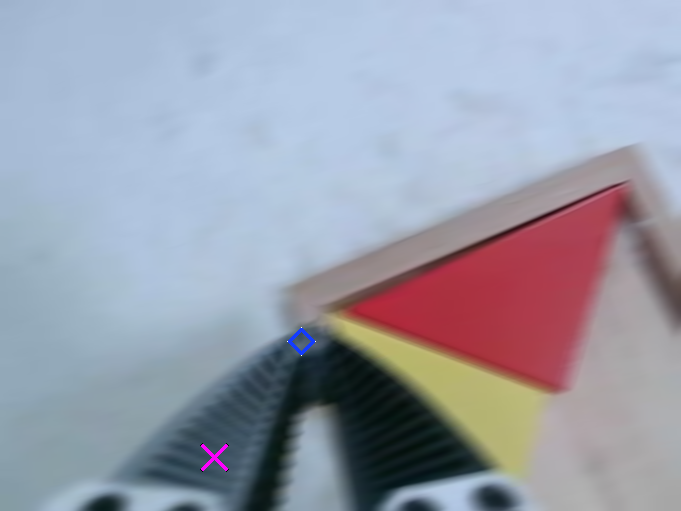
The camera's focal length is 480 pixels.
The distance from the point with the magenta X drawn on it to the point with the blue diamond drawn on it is 4.1 cm.
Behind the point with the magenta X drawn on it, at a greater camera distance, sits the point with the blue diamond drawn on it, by 3.6 cm.
